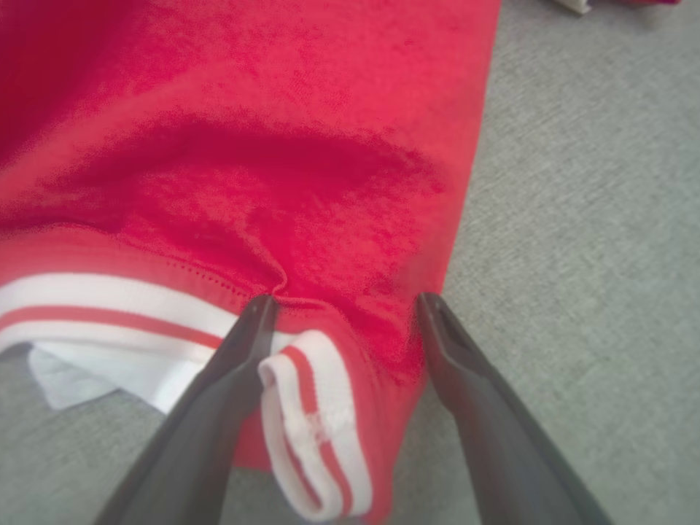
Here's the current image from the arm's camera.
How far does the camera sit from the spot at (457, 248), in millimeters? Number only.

103

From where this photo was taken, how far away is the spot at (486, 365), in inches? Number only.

3.0

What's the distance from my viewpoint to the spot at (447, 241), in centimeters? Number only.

10.3

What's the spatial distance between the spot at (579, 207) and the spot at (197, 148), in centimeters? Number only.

11.6

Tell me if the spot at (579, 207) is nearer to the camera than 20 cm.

yep

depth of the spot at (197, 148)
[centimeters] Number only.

10.4

